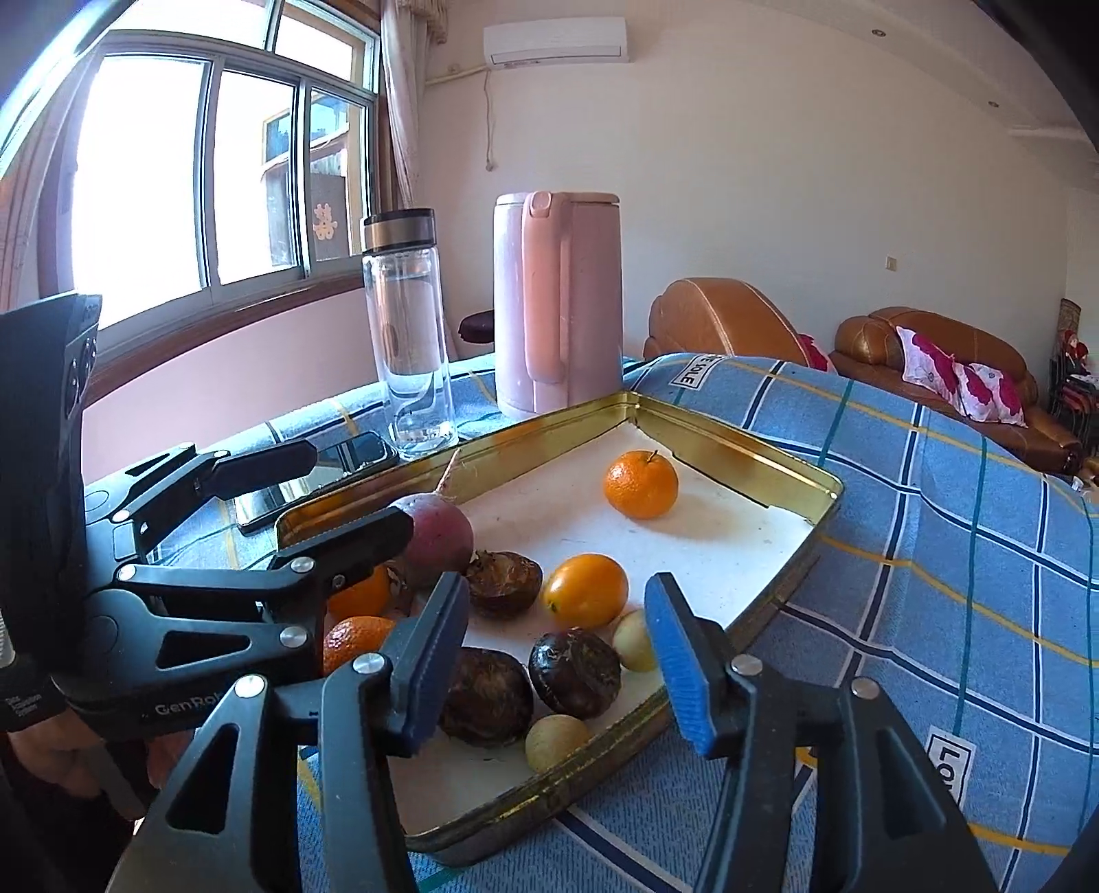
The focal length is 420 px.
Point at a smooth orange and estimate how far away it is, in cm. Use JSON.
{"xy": [584, 591], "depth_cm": 17.9}
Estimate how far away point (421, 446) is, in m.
0.362
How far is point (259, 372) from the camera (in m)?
1.111
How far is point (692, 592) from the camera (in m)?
0.211
